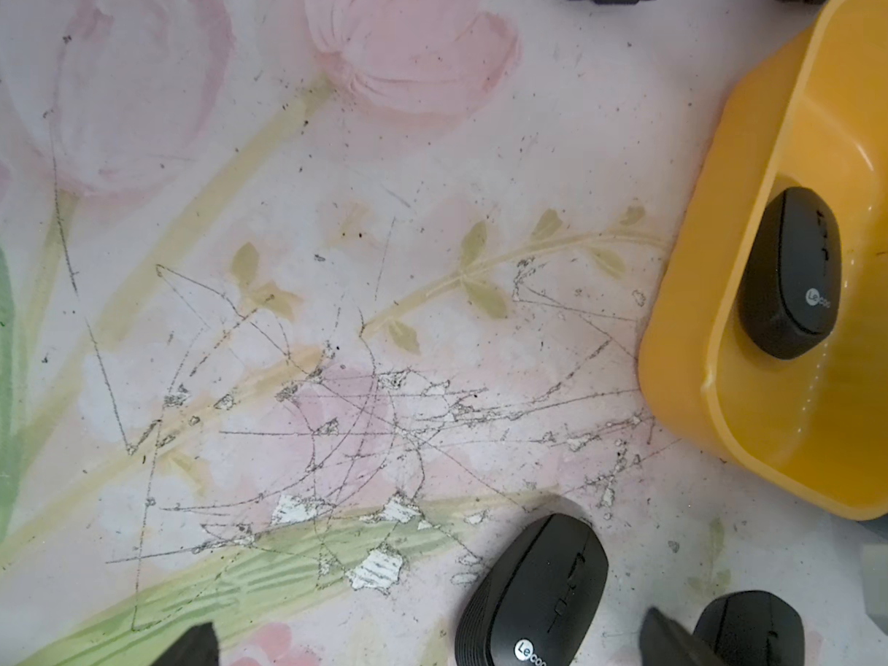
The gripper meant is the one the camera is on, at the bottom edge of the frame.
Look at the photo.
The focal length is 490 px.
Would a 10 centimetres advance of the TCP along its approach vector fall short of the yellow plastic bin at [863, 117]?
yes

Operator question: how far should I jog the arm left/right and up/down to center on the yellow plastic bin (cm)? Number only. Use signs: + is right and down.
(27.4, -8.6)

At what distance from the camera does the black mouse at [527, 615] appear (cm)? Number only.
24.2

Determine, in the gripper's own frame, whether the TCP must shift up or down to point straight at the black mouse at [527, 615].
down

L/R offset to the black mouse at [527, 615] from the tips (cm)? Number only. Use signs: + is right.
4.6

